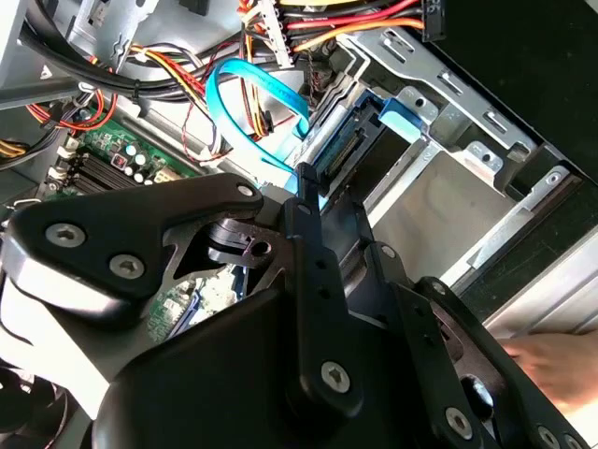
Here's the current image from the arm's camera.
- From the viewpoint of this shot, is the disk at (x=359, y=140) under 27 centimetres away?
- Yes.
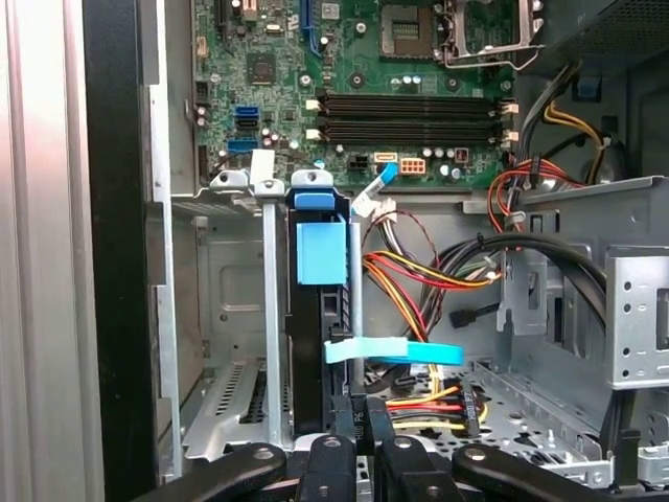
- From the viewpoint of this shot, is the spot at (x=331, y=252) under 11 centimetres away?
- No.
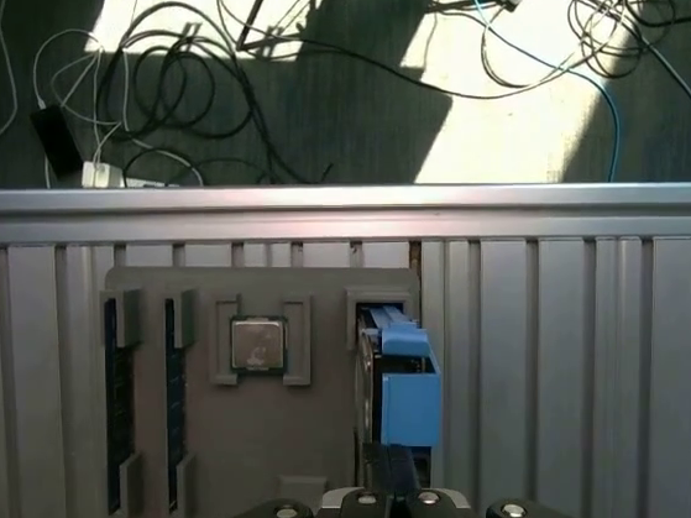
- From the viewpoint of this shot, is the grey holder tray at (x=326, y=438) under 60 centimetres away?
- Yes.
